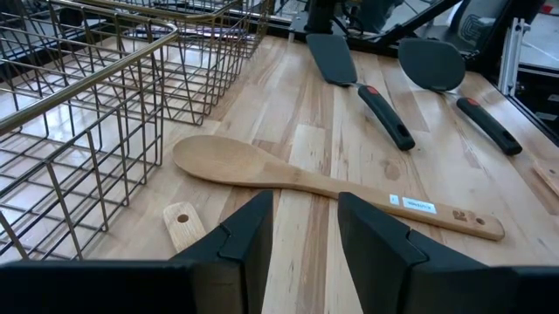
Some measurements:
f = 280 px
if the hand moves 4 inches straight ahead, does it still fall short of the wooden spoon at (216,158)
Options: Yes | No
Yes
if the hand moves 6 inches straight ahead, does it still fall short of the slim black utensil handle at (466,104)
Options: Yes | No
Yes
Exercise: find the lateral displacement from the fingertips to the slim black utensil handle at (466,104).
Options: 10.9 inches to the left | 10.9 inches to the right
10.9 inches to the right
The gripper needs to line up with the wooden spoon at (216,158); what side-to-side move does that take?
Options: 3.0 inches to the right | 3.0 inches to the left
3.0 inches to the left
